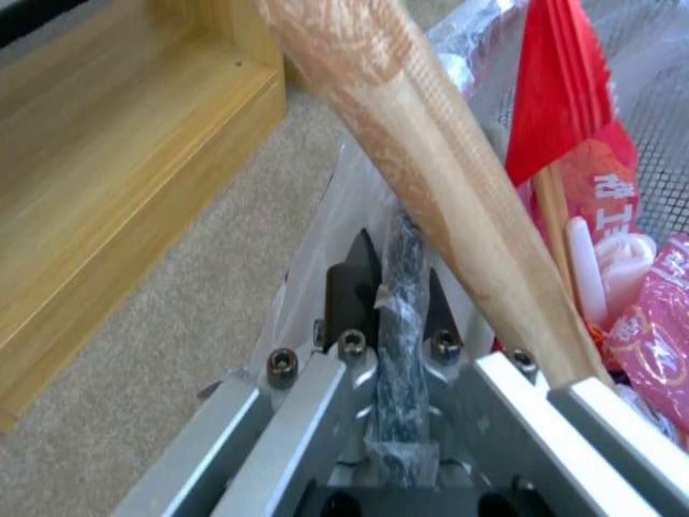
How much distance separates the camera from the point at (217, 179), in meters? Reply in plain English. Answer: The point at (217, 179) appears at a camera distance of 0.620 meters.
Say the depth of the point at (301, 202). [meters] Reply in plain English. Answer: The depth of the point at (301, 202) is 0.648 meters.
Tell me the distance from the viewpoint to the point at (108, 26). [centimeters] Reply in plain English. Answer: The point at (108, 26) is at a depth of 70.2 centimeters.
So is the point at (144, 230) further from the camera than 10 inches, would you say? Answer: Yes
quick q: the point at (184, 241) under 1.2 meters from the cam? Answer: Yes
